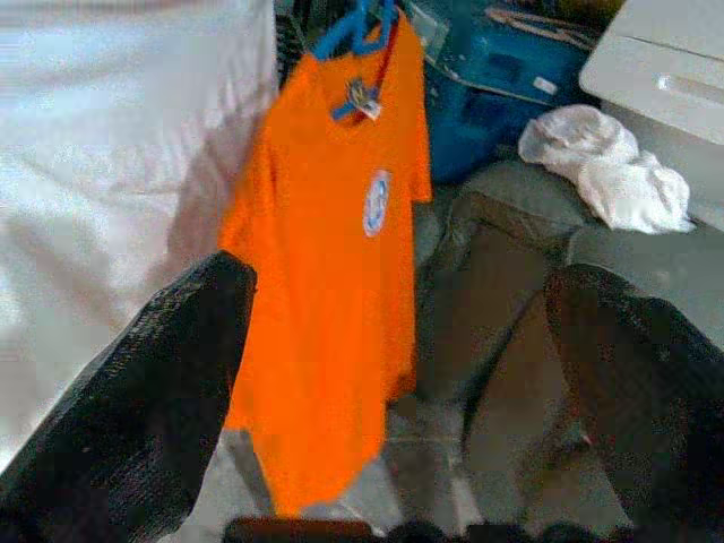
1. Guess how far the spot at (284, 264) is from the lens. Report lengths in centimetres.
36.3
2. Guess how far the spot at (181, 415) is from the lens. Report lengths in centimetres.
7.0
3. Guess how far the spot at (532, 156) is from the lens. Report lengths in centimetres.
71.2
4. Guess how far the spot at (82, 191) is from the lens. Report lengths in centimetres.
37.2
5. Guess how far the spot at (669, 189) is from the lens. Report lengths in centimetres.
56.9
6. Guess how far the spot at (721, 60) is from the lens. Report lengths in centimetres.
58.6
